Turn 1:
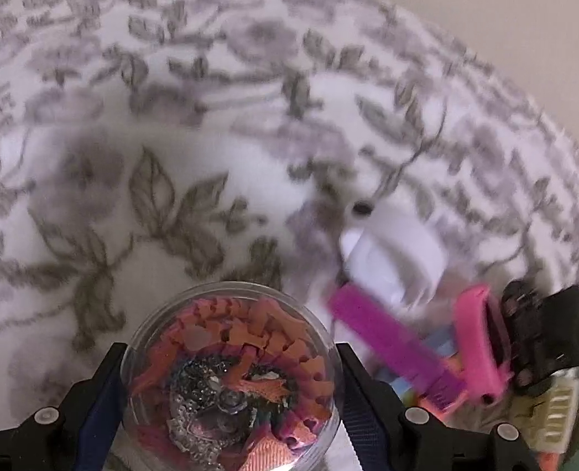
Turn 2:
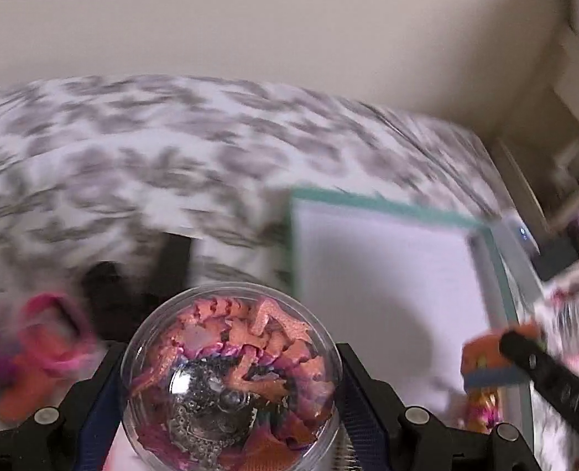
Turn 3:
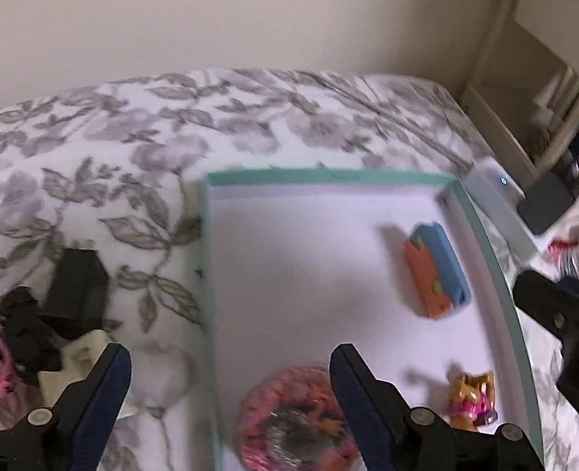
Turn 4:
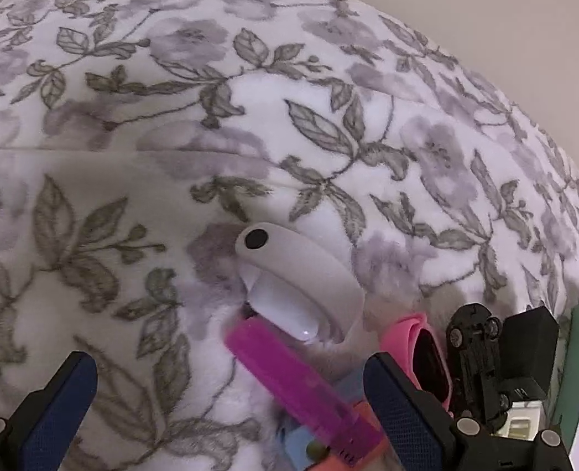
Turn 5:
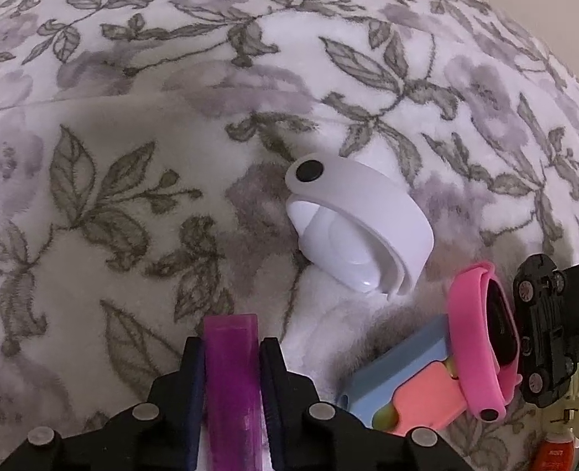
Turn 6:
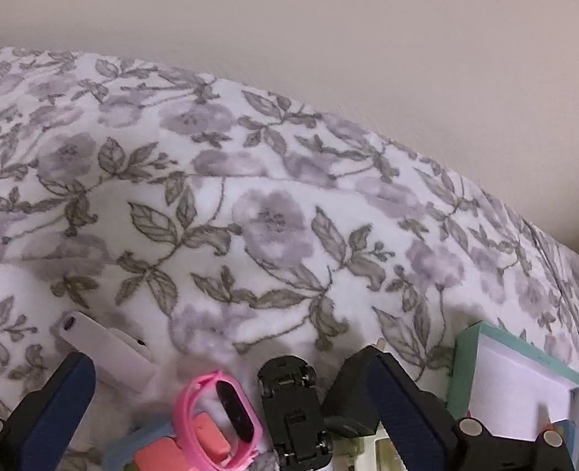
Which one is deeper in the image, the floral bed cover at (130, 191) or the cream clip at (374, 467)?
floral bed cover
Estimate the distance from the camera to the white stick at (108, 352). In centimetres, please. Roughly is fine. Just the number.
15
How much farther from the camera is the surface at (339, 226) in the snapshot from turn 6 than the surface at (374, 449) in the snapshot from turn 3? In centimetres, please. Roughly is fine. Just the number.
21
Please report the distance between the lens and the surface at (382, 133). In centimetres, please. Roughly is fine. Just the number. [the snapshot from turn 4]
22
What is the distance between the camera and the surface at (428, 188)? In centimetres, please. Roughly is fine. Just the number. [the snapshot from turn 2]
38
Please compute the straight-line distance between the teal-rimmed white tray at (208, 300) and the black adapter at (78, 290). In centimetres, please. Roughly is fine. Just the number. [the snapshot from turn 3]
8
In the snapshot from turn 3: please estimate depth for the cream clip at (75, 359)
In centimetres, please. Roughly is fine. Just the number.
16
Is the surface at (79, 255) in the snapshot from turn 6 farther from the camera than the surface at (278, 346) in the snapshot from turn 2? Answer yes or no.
yes
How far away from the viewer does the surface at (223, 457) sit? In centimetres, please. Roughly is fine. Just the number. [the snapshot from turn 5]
10
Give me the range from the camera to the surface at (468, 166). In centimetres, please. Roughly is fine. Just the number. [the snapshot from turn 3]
35
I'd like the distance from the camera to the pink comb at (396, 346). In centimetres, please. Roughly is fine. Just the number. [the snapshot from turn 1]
15
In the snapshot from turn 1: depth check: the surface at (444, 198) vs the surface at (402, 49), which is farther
surface at (402, 49)
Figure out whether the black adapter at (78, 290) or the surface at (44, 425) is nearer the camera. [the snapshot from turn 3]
surface at (44, 425)
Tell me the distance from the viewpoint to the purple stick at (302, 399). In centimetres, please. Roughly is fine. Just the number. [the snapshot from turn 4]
13
